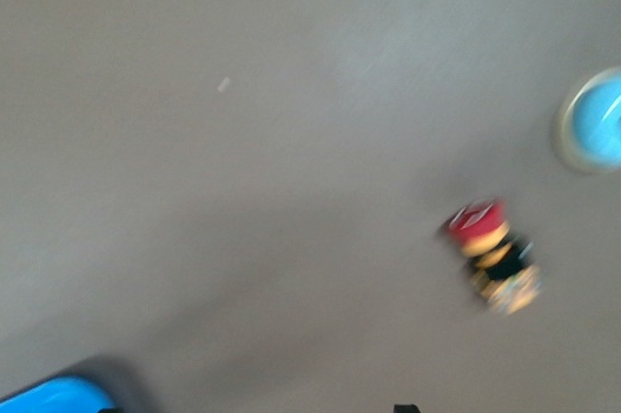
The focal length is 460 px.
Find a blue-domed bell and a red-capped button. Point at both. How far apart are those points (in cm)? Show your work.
Blue-domed bell: pixel (613, 118), depth ≈ 29.2 cm
Red-capped button: pixel (491, 253), depth ≈ 32.2 cm
Offset in the image plane ≈ 11.0 cm
Depth offset = 32.2 - 29.2 = 3.0 cm
Straight-line distance = sqrt(offset in the image plane^2 + depth offset^2) = sqrt(11.0^2 + 3.0^2) = 11.4 cm
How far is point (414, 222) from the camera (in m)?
0.346
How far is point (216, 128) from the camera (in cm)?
33.7
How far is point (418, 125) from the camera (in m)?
0.332
